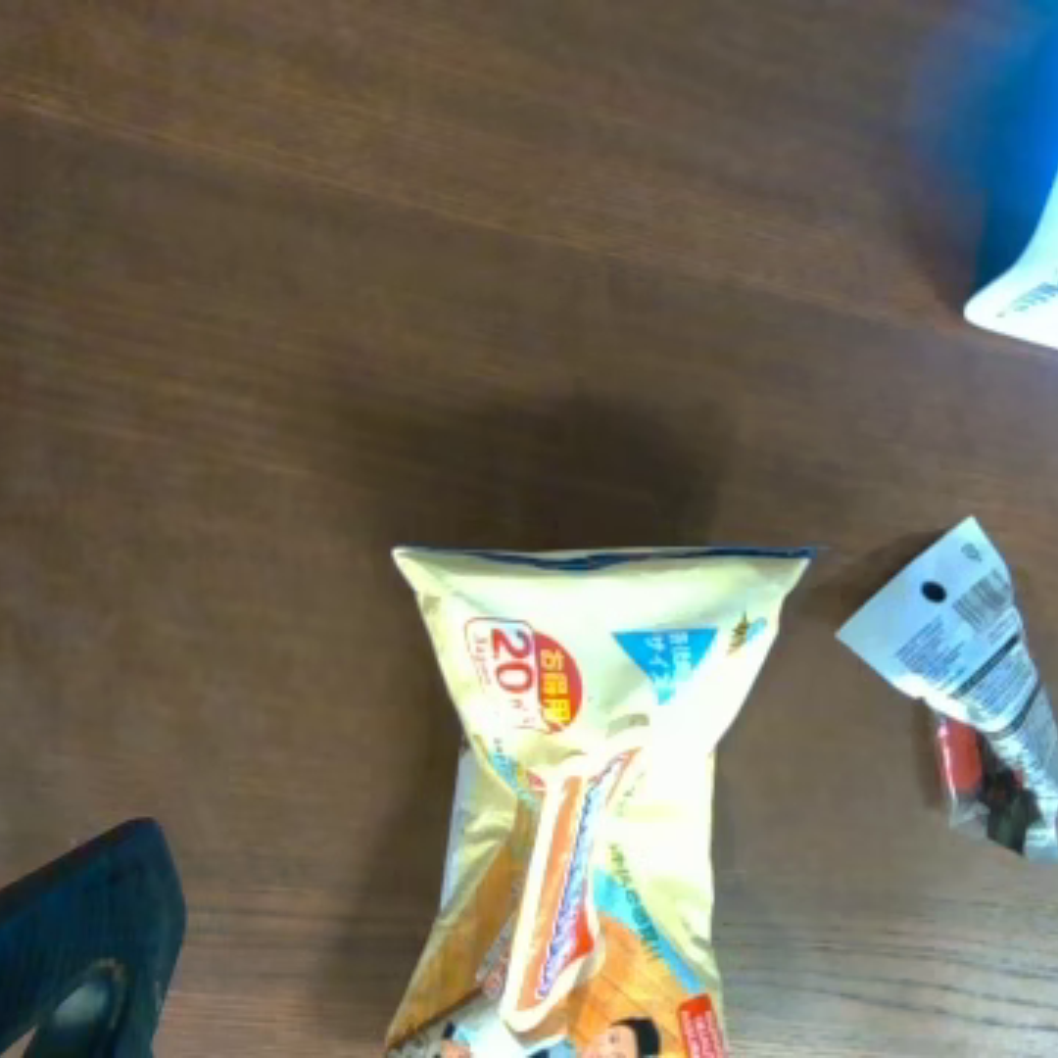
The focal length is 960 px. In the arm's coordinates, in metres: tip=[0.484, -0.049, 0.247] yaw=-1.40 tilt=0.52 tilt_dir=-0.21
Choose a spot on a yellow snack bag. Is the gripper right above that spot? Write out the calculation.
Yellow snack bag: at (603, 645)
Spot straight below the gripper: (519, 662)
Gap right in the image ≈ 0.025 m
Gap up in the image ≈ 0.005 m
Image right, in the arm's axes = (cos(yaw), sin(yaw)) = (cos(-1.40), sin(-1.40)) = (0.170, -0.985)
Image up, in the arm's axes = (-sin(yaw), cos(yaw)) = (0.985, 0.170)
Move = gap right × image right + gap up × image up = 0.025 × (0.170, -0.985) + 0.005 × (0.985, 0.170) = (0.009, -0.024) m
New position = tip + move = (0.484, -0.049) + (0.009, -0.024) = (0.493, -0.073) m
Distance to move = √(0.009² + (-0.024)²) = 0.026 m
Lined up (within 0.02 m)? 0.026 ≥ 0.02, so no
